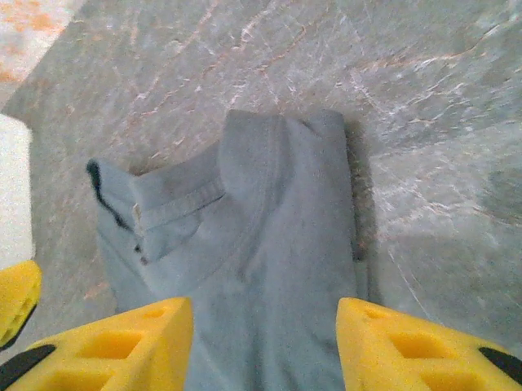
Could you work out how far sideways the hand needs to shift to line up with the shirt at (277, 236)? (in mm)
Right by 6 millimeters
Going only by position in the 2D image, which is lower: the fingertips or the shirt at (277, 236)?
The fingertips
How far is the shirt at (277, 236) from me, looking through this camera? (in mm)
~162 millimeters
